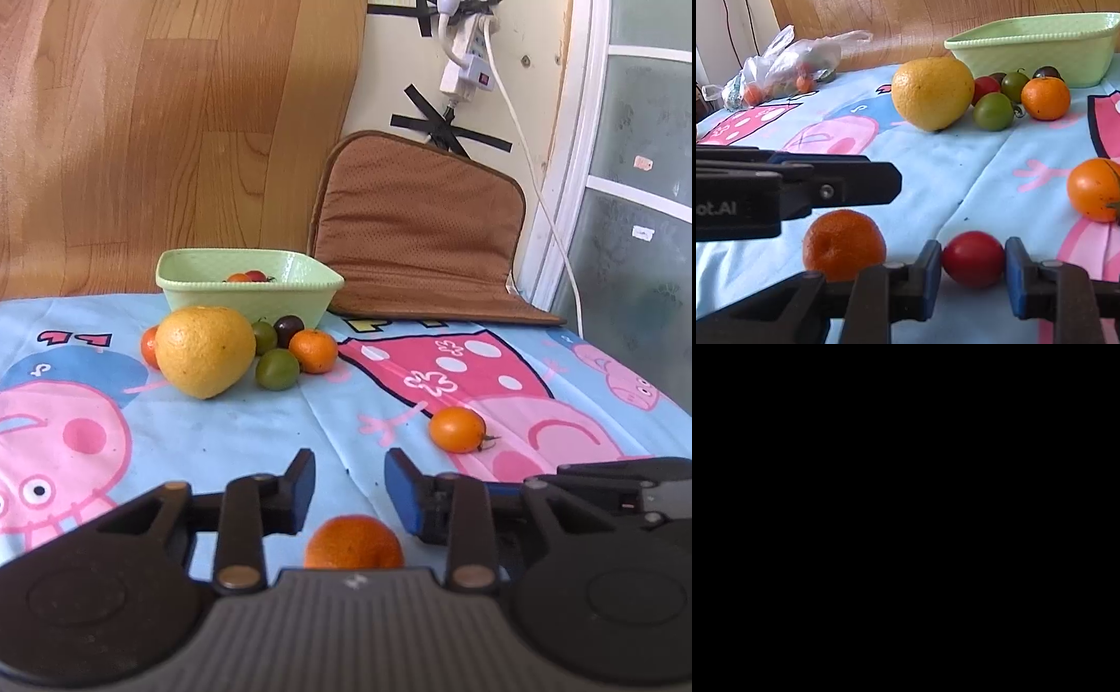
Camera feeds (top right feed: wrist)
<question>How much distance separates the camera from the red tomato at [974, 258]? (in centimetres) Answer in JSON.</question>
<answer>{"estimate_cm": 13.3}</answer>
<question>Compute the depth of point [717, 175] in camera coordinates. (in centimetres) Answer in JSON.</question>
<answer>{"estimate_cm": 9.1}</answer>
<question>Point [906, 211]: how much farther than point [1079, 291]? (in centimetres) Answer in JSON.</question>
<answer>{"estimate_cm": 14.2}</answer>
<question>Say the depth of point [1035, 20]. (in centimetres) Answer in JSON.</question>
<answer>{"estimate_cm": 43.5}</answer>
<question>Looking at this photo, what's the depth of point [1074, 331]? (in centimetres) Answer in JSON.</question>
<answer>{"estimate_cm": 6.1}</answer>
<question>Looking at this photo, what's the depth of point [853, 172]? (in centimetres) Answer in JSON.</question>
<answer>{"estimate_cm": 13.9}</answer>
<question>How far does the camera sit from point [869, 340]? (in centimetres) Answer in JSON.</question>
<answer>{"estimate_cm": 6.5}</answer>
